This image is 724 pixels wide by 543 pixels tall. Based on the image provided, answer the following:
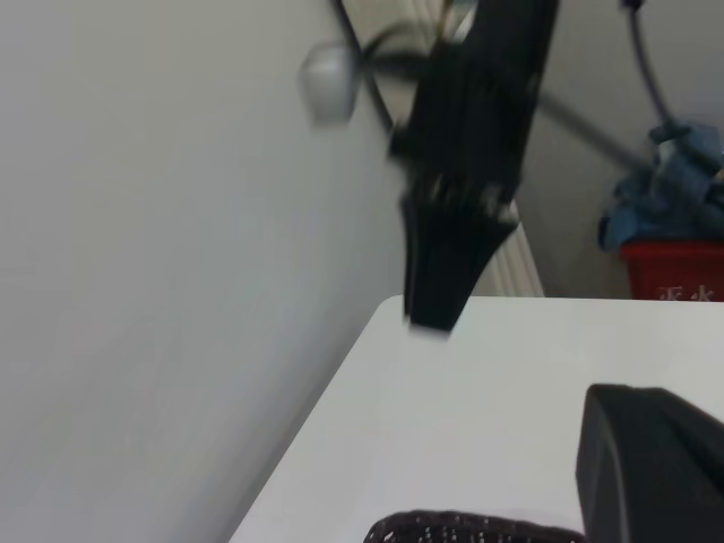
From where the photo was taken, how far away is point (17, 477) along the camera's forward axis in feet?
2.05

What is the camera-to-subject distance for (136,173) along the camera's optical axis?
29.39 inches

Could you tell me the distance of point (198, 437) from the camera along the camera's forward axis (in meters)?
0.82

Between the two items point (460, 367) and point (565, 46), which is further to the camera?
point (565, 46)

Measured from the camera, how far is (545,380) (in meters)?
0.76

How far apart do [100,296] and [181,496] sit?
0.25m

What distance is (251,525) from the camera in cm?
76.2

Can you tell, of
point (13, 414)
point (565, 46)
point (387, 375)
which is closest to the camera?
point (13, 414)

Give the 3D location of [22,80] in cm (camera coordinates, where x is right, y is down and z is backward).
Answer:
(-31.5, -18.1, -63.5)

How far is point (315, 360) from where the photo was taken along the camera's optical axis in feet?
3.36

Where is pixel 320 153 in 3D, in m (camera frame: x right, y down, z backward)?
(-0.074, -0.193, -1.052)

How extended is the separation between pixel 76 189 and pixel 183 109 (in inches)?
7.16

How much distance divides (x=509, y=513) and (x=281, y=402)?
1.301ft

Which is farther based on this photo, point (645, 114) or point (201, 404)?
point (645, 114)

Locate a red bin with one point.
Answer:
(678, 272)

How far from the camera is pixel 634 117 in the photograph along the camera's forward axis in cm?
127.5

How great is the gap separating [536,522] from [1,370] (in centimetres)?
49.2

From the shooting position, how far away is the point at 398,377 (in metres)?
0.85
